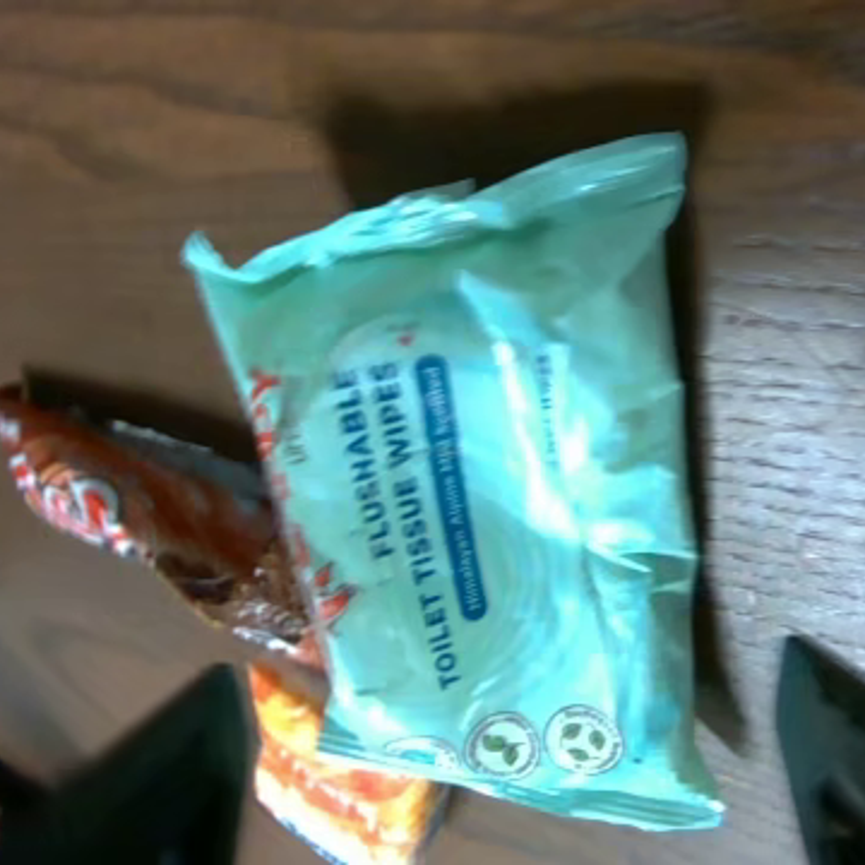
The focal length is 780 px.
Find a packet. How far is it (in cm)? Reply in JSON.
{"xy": [445, 337], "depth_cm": 11.5}
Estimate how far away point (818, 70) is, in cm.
9.8
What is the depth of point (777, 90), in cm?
10.1
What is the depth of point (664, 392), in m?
0.118
